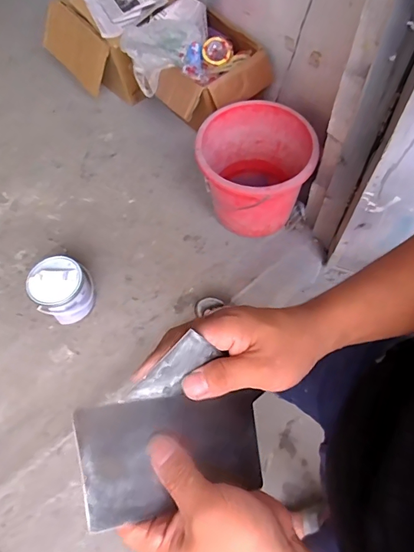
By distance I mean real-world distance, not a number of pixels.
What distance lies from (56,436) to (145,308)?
1.424 feet

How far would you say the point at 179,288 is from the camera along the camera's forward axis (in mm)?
1424

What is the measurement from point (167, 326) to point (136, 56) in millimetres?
960

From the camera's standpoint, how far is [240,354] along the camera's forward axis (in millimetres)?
304

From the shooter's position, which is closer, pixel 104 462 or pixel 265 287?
pixel 104 462

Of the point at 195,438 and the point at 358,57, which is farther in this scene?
the point at 358,57

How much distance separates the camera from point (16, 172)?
65.54 inches

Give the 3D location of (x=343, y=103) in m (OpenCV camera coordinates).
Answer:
(0.361, -0.456, 1.030)

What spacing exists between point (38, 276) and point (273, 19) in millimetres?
1167

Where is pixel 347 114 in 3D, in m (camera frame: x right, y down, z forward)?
(0.365, -0.422, 1.019)

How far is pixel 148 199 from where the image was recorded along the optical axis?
1.586 m

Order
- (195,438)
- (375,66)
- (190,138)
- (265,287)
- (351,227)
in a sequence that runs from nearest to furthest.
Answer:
1. (195,438)
2. (375,66)
3. (351,227)
4. (265,287)
5. (190,138)

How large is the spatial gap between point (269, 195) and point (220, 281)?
39.4 centimetres

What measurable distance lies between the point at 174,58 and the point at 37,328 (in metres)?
1.029

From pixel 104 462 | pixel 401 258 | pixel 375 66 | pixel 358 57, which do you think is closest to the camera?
pixel 104 462

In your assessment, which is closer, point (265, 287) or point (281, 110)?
point (281, 110)

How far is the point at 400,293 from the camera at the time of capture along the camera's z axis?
33.6 cm

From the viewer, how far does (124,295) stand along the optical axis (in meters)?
1.388

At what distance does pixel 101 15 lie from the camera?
5.125 feet

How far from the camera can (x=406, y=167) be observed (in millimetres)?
897

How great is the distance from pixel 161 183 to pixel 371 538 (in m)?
1.450

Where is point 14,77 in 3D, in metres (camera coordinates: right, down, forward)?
(-0.911, -0.953, 1.945)

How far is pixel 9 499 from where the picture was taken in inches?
45.35
